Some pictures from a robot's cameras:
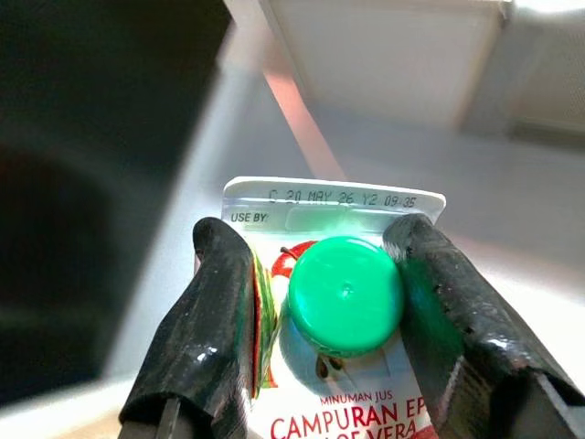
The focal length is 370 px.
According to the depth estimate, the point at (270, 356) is 3.4 inches from the camera.
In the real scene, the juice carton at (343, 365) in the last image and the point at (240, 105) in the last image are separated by 29.6 inches, point to point.
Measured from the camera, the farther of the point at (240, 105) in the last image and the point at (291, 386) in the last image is the point at (240, 105) in the last image.
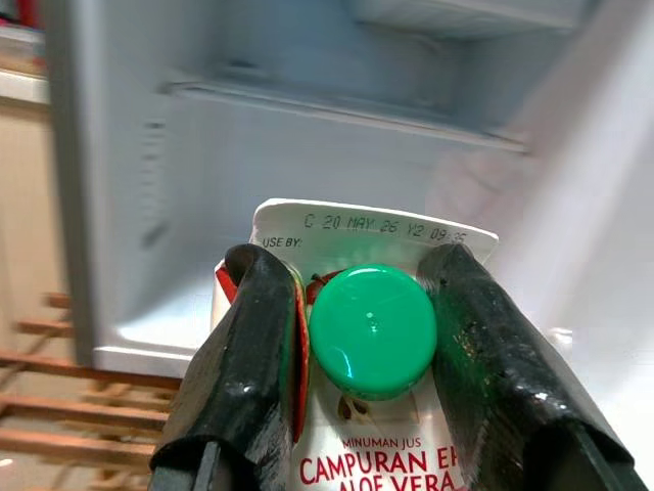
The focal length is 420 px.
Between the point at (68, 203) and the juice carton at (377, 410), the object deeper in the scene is the point at (68, 203).
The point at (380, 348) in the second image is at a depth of 3.1 inches.
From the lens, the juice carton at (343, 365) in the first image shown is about 3.4 inches away.
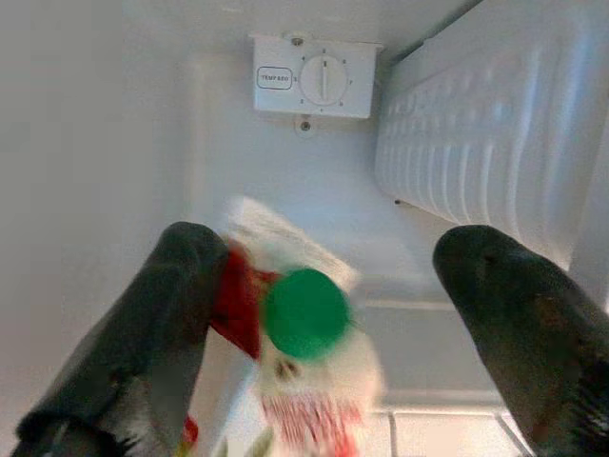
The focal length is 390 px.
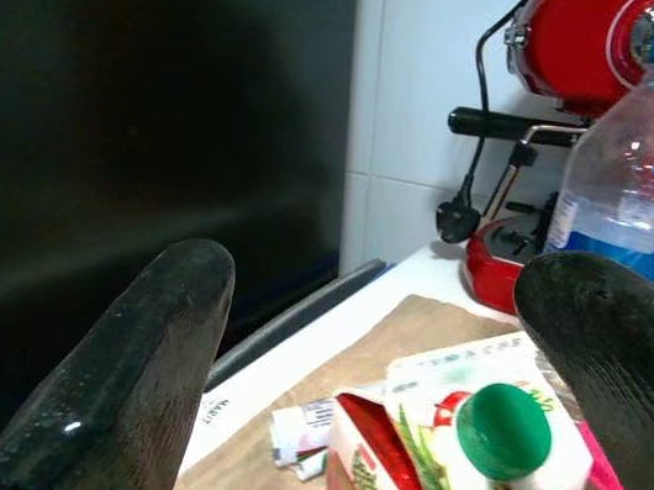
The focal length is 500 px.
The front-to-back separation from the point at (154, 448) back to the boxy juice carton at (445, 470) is 2.8 inches.
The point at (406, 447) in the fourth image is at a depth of 5.5 inches.
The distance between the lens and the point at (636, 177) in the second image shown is 10.2 inches.
